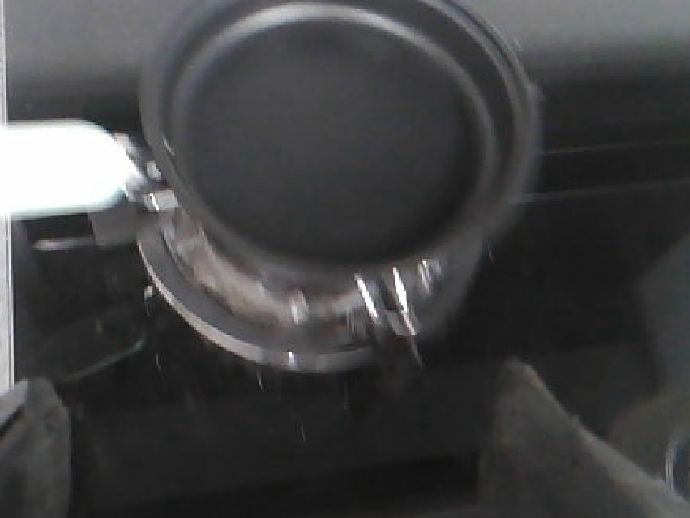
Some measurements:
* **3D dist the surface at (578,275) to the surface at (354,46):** 16 centimetres.
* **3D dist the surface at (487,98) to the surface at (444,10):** 5 centimetres.
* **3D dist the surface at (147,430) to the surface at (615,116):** 31 centimetres.
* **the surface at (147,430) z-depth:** 34 centimetres.
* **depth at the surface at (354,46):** 37 centimetres.
